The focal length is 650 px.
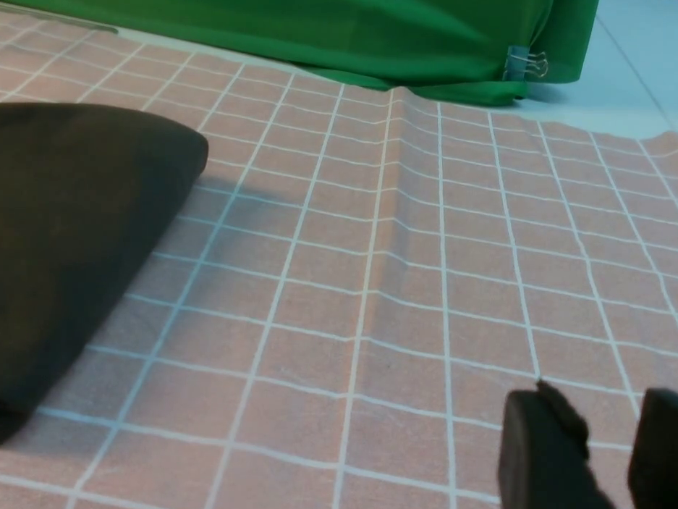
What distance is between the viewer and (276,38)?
2.011 ft

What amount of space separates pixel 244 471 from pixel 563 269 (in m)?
0.243

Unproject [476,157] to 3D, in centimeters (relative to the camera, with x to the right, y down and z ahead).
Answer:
(10.8, -7.6, 51.5)

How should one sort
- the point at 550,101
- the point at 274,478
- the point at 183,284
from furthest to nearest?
the point at 550,101 → the point at 183,284 → the point at 274,478

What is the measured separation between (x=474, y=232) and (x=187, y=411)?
8.89 inches

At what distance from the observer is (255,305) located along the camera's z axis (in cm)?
34.2

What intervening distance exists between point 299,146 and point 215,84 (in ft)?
0.360

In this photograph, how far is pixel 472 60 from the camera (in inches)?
23.93

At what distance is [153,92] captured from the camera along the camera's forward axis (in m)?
0.509

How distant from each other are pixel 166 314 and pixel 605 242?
295 millimetres

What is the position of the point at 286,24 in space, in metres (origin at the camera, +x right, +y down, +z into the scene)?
(-0.048, -0.211, 0.605)

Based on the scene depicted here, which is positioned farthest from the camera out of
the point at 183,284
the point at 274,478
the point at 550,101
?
the point at 550,101

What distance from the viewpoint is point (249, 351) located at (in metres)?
0.317

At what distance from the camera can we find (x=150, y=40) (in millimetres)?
595

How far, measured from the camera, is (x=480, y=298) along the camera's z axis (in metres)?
0.376

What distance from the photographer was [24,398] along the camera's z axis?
0.867ft

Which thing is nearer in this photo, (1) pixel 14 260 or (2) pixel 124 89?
(1) pixel 14 260

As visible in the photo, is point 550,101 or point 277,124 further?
point 550,101

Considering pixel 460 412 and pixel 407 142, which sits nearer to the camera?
pixel 460 412

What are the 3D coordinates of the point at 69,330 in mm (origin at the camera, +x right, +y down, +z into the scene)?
(-120, 34, 293)

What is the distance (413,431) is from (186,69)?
387mm

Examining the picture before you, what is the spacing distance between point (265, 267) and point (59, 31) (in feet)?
1.157

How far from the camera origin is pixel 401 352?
333 millimetres
